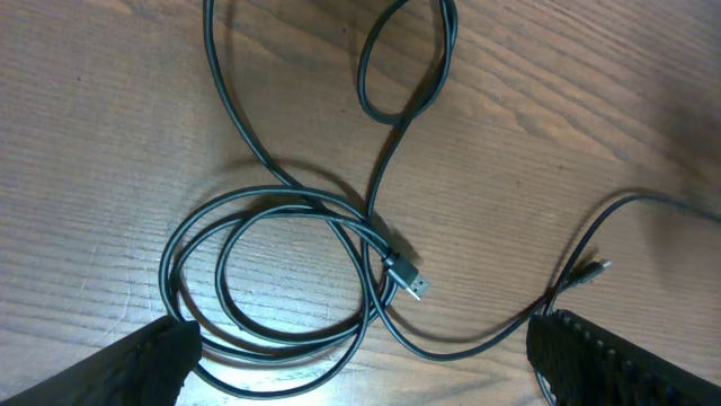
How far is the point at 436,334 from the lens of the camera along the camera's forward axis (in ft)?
0.840

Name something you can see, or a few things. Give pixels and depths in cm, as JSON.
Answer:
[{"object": "lead", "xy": [474, 350], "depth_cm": 26.4}, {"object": "coil", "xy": [337, 214], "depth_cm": 22.1}, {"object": "small plug", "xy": [594, 270], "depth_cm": 28.6}]

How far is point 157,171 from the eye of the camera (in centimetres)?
19.8

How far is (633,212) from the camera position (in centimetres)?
29.5

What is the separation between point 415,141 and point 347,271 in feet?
0.308

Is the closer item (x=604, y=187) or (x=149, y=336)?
(x=149, y=336)

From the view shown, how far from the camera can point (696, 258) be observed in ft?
1.051

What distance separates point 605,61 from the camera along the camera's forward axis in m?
0.273

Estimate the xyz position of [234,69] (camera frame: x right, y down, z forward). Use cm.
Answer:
(-7.2, -7.5, 20.4)

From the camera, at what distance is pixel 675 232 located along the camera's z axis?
1.018ft

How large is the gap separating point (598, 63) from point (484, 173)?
0.125 m

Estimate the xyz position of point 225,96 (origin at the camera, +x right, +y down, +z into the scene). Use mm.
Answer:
(-76, -59, 202)

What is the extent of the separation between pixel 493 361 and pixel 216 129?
24.9 centimetres

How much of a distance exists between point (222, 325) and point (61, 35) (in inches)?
6.81

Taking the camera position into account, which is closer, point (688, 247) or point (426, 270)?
point (426, 270)

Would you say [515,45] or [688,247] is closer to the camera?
[515,45]

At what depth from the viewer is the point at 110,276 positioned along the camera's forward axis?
0.197m

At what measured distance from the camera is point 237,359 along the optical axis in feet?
0.721
